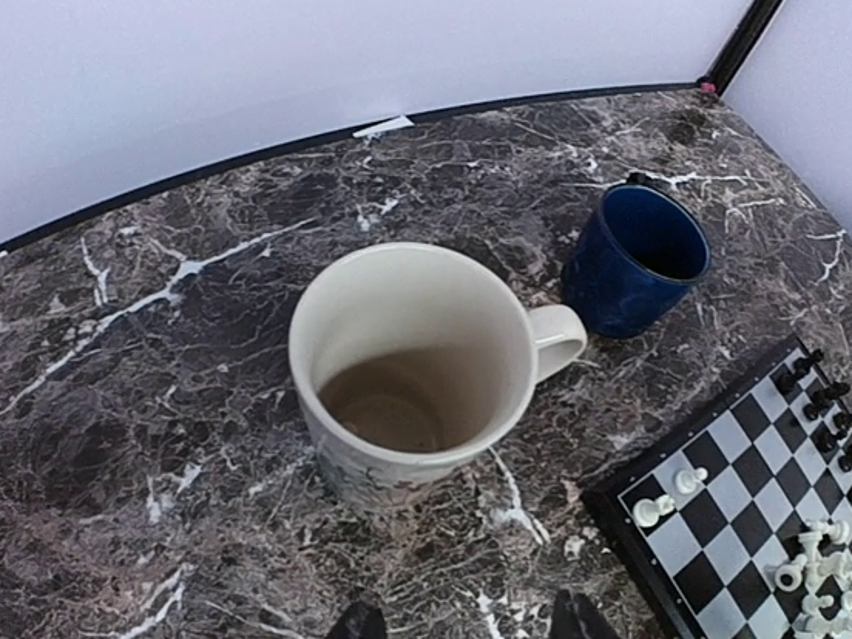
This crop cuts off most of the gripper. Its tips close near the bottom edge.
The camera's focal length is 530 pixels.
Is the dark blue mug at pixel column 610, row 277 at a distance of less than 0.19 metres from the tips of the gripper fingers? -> No
